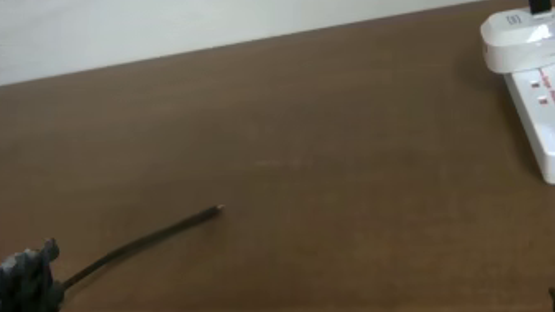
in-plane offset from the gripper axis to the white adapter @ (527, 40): right by 15.6 cm, down by 6.2 cm
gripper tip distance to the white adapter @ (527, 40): 34.6 cm
